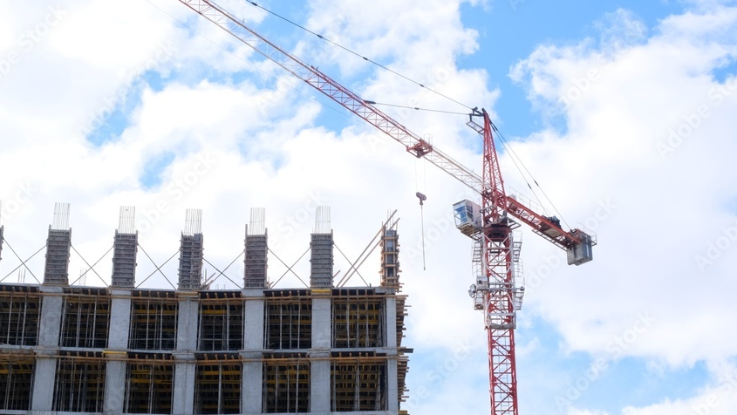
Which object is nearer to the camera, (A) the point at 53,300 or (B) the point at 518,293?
(A) the point at 53,300

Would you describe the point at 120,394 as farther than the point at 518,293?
No

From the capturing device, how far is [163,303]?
59.9 meters

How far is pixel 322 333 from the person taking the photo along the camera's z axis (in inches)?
2317

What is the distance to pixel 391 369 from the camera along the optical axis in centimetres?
5844

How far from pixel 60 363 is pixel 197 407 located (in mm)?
7440

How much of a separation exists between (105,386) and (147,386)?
386 centimetres

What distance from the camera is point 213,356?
5821cm

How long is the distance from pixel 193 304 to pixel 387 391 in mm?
11379

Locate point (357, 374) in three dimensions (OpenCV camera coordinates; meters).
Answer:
(-0.60, 8.76, 58.74)

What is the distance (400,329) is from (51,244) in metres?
20.1

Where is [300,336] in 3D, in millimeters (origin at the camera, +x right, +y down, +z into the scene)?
(-3744, 7078, 61529)

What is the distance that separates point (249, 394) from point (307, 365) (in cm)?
340

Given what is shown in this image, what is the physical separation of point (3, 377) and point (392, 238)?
22.3m

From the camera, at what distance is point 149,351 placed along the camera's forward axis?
191 ft

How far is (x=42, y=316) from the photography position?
5859 cm

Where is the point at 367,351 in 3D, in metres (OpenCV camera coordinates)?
(-0.05, 7.55, 58.54)

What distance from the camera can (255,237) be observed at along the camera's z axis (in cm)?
6134

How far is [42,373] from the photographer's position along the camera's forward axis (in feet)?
188

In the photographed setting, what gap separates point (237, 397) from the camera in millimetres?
62881

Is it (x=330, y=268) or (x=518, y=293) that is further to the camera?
(x=518, y=293)
